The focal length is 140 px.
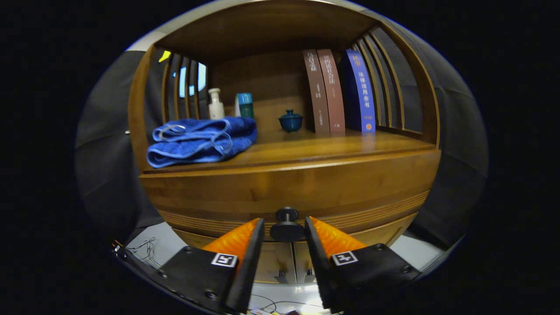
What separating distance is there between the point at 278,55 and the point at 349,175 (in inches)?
20.58

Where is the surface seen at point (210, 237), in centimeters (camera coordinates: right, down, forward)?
(-11.8, 13.8, 18.0)

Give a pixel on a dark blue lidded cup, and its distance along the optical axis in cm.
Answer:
[290,120], 35.8 cm

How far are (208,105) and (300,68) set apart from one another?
0.357 m

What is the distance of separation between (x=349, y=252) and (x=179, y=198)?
0.206 metres

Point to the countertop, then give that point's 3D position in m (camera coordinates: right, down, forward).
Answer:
[328,146], at (0.062, -0.026, 0.191)

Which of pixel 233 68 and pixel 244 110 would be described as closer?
pixel 244 110

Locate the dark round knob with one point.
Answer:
(286, 227)

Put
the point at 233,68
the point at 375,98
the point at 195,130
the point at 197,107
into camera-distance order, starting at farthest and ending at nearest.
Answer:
the point at 233,68 → the point at 197,107 → the point at 375,98 → the point at 195,130

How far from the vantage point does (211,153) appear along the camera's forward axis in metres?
0.174

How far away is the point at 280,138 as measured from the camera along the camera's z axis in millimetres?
305

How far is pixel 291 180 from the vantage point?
0.467 feet

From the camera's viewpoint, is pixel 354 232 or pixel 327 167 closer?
pixel 327 167

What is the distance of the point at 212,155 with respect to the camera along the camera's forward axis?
17.4 cm

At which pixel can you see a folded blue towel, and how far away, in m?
(201, 140), 0.172 m

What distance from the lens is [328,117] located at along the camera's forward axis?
0.311 metres

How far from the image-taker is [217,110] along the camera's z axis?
34.0 cm

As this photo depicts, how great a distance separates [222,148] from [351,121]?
34.3 centimetres

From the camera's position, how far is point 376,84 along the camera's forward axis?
0.266 m

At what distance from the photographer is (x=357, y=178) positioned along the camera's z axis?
0.459ft

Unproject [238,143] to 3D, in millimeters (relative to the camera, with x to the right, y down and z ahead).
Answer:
(-65, -33, 197)
